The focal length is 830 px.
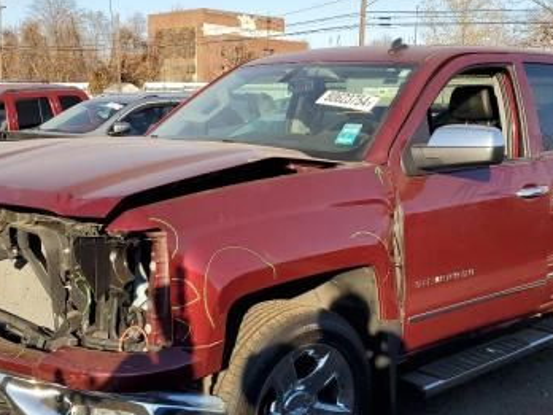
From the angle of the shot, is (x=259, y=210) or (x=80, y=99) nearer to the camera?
(x=259, y=210)

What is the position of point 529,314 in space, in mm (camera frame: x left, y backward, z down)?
(-1504, -4848, 631)

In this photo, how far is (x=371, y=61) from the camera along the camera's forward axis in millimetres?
4598

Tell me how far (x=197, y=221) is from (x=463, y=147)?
146cm

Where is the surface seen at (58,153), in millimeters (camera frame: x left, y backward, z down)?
(1000, -3848, -245)

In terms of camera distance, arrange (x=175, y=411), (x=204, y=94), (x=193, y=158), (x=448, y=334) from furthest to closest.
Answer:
(x=204, y=94) > (x=448, y=334) > (x=193, y=158) > (x=175, y=411)

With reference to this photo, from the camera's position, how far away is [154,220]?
3.00 metres

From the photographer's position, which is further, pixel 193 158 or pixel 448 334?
pixel 448 334

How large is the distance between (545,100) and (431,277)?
167cm

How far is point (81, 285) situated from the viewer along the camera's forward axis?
3.11 metres

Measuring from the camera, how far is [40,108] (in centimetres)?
1214

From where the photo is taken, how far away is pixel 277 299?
360 cm

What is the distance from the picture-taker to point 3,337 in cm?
336

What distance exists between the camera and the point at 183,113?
509 cm

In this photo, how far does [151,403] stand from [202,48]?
2746 inches

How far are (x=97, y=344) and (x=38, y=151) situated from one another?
50.2 inches

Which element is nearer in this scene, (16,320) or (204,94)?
(16,320)

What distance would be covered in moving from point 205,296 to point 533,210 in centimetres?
234

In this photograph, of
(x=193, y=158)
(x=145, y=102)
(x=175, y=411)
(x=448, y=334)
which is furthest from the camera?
(x=145, y=102)

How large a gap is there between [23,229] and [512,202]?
2577 millimetres

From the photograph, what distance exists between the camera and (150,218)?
3.00 meters

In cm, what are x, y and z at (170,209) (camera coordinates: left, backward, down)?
(39, -308, 1)

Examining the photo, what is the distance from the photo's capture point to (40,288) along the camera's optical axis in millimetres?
3362
